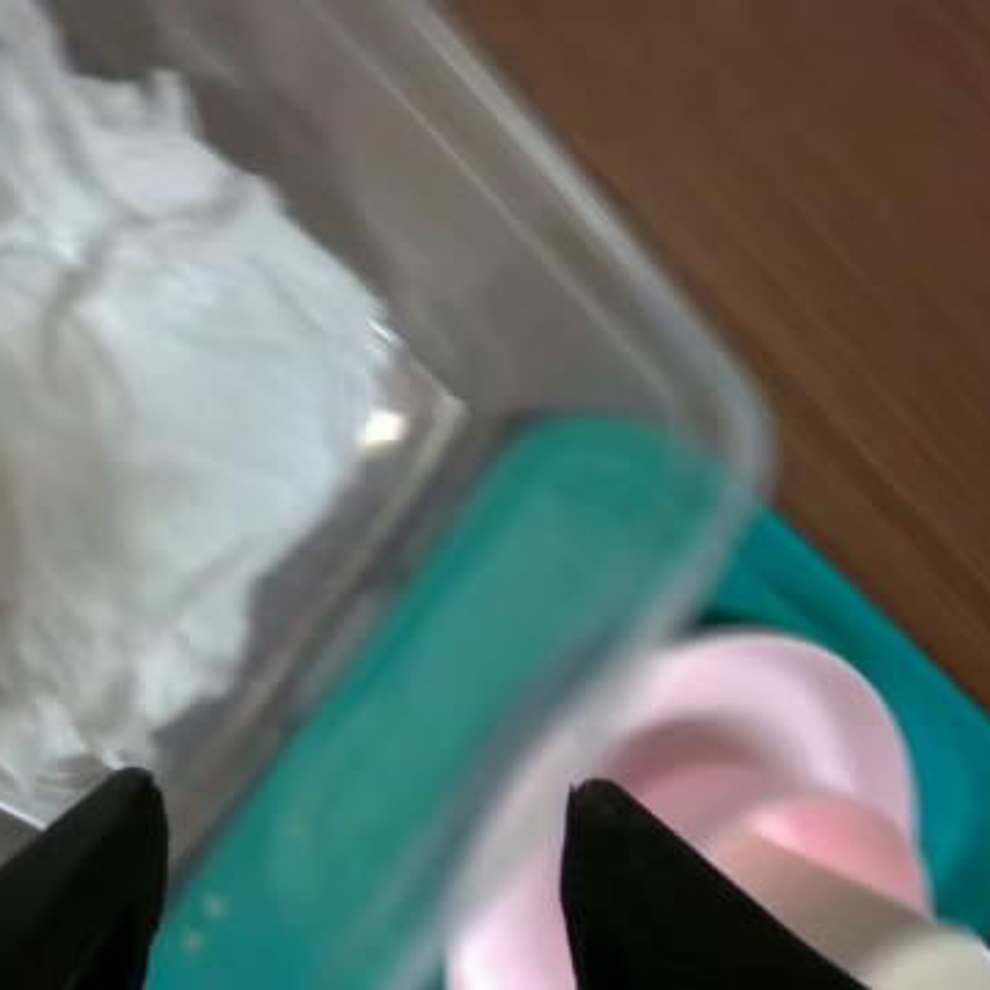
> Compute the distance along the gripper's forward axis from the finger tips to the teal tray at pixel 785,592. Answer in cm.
19.3 cm
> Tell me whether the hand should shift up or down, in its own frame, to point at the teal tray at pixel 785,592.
down
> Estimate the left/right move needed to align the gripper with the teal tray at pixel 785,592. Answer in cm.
14.5 cm to the right
